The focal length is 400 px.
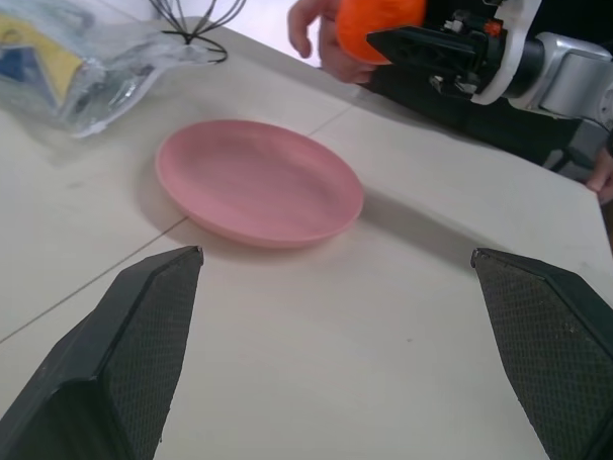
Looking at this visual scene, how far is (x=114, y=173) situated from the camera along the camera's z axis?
0.348 m

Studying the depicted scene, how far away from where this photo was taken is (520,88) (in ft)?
1.010

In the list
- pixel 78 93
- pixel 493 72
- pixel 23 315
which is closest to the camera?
pixel 23 315

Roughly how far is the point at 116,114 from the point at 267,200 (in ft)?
0.523

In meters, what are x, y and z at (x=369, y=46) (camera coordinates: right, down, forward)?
(0.047, -0.137, 0.295)

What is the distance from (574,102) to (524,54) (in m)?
0.058

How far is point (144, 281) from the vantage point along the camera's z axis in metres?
0.072

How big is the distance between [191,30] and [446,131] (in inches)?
17.96

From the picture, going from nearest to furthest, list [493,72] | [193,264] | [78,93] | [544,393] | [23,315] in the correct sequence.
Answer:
1. [544,393]
2. [193,264]
3. [23,315]
4. [493,72]
5. [78,93]

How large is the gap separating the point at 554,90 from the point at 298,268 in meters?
0.242

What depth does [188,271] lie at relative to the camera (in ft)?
0.296

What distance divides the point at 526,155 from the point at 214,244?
60.1 centimetres

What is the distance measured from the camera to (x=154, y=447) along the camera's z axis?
2.75 inches

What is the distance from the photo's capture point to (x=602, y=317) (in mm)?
65

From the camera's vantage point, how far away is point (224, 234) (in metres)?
0.309

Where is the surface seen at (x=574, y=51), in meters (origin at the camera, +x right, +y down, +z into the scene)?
(0.199, -0.134, 0.295)

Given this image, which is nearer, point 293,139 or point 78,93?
point 78,93

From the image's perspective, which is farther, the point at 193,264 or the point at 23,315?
the point at 23,315

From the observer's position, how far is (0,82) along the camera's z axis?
0.377 meters

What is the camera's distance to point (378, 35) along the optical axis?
0.930 feet

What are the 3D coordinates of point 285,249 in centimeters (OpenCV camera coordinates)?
(-1.7, 1.6, 33.3)

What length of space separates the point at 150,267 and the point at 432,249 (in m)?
0.350

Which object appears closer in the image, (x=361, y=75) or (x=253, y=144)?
(x=361, y=75)
